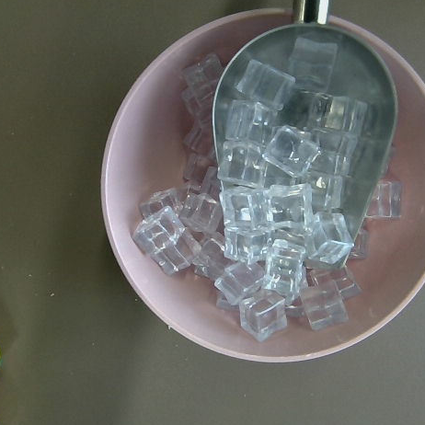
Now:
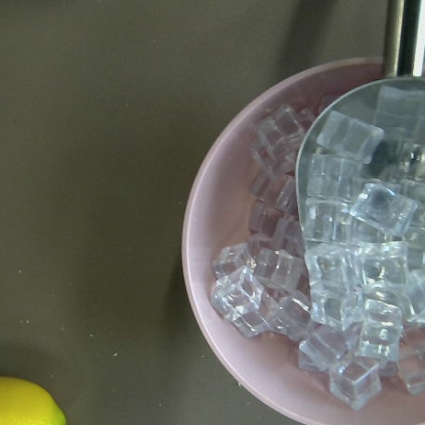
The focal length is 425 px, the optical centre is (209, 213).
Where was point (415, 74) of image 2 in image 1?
[319, 21]
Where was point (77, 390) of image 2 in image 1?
[14, 327]
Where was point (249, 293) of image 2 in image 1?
[169, 230]
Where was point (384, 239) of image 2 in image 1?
[292, 182]
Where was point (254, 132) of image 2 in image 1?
[183, 79]
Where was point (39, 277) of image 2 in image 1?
out of view
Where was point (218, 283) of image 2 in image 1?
[143, 222]
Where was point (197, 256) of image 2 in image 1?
[120, 191]
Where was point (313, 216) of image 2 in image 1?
[229, 159]
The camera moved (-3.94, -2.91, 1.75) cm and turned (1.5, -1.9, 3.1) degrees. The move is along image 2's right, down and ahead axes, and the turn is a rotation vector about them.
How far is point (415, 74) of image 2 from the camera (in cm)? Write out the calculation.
Same point in image 1: (319, 21)
Lens distortion: small
Corrected for the turn = (319, 21) rotated by (-1.5, 1.9, -3.1) degrees = (323, 27)
Disparity in x = 323 - 415 = -92 px
Pixels from centre = 323 - 209 = 114 px
Depth = (focal length × move right - pixels from centre × move ahead) / disparity = (425 × (-3.94) - 114 × 1.75) / (-92) = (-1674.5 - 199.5) / (-92) = -1874 / (-92) = 20.4 cm
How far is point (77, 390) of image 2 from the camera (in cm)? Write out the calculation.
Same point in image 1: (14, 327)
Lens distortion: small
Corrected for the turn = (14, 327) rotated by (-1.5, 1.9, -3.1) degrees = (36, 347)
Disparity in y = 347 - 390 = -43 px
Pixels from centre = 347 - 213 = 134 px
Depth = (focal length × move down - pixels from centre × move ahead) / disparity = (425 × (-2.91) - 134 × 1.75) / (-43) = (-1236.75 - 234.5) / (-43) = -1471.25 / (-43) = 34.2 cm
